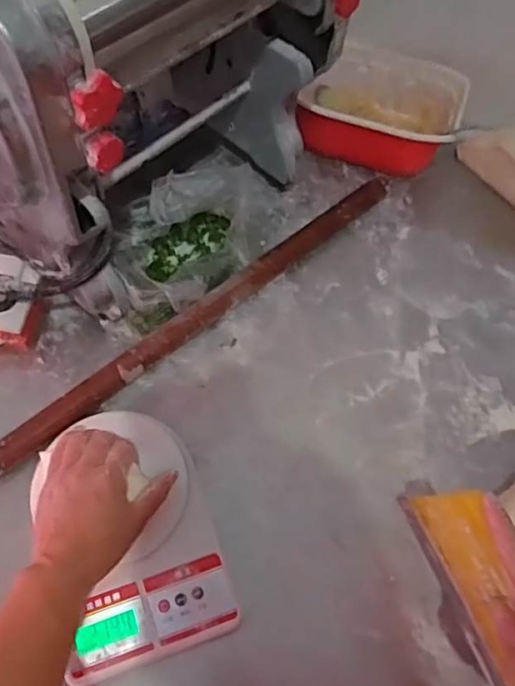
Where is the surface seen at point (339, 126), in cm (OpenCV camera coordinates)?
(9.9, -26.5, 72.7)

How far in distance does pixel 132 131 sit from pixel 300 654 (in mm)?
534

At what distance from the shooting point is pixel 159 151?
0.600 metres

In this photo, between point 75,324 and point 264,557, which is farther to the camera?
point 75,324

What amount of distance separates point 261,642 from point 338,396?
0.247m

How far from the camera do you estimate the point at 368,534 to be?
21.50 inches

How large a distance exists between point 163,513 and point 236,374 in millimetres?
171

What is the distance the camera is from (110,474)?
0.450 meters

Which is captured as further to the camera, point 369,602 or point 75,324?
point 75,324

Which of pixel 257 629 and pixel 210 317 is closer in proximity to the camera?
pixel 257 629

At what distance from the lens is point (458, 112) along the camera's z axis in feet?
2.392

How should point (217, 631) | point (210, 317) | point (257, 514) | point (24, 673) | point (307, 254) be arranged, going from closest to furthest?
point (24, 673)
point (217, 631)
point (257, 514)
point (210, 317)
point (307, 254)

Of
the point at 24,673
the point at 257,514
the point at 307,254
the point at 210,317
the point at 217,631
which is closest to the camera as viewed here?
the point at 24,673

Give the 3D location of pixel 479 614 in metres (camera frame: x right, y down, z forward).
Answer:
(0.181, 0.222, 0.488)

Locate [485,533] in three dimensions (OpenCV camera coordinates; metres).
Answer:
(0.169, 0.142, 0.446)

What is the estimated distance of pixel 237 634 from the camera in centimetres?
49.3

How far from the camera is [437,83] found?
755 millimetres

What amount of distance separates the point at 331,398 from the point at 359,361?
5.7 cm

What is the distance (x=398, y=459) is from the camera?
0.590 metres

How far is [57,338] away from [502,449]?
479 millimetres

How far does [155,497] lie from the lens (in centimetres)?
47.7

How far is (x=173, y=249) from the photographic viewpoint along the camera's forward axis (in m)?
0.689

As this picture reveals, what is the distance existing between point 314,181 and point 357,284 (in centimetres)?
16.8
